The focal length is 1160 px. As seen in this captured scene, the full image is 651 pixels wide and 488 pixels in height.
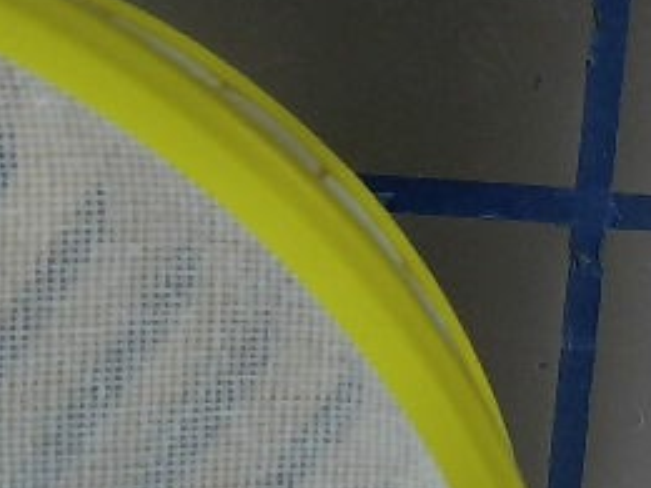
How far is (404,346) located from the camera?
112 mm

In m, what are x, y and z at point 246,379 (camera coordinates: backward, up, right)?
(-0.159, -0.018, -0.011)

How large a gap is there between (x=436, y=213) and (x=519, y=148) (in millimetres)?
28

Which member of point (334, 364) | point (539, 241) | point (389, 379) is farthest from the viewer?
point (539, 241)

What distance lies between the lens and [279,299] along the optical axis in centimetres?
15.4

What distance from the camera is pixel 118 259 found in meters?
0.16

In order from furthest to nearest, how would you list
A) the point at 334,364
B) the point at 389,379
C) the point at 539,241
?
the point at 539,241, the point at 334,364, the point at 389,379

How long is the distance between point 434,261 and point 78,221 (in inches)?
6.52

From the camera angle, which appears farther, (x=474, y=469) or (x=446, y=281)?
(x=446, y=281)

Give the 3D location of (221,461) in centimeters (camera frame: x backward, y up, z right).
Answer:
(-16.3, -3.1, -1.4)

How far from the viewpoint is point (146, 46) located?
0.12m

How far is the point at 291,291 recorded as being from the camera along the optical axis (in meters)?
0.15

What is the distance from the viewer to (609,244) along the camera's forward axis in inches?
12.21

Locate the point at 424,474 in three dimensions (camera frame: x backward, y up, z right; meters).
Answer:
(-0.152, -0.031, 0.013)

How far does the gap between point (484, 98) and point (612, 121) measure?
35 millimetres

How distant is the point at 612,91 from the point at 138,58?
214 millimetres

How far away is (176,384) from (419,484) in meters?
0.04

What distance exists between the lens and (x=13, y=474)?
0.17m

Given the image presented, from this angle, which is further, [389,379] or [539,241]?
[539,241]

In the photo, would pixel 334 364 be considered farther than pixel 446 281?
No

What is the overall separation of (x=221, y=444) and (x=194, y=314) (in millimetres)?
19

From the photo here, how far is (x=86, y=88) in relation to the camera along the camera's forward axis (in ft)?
0.36

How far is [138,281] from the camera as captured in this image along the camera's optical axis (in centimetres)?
16.0
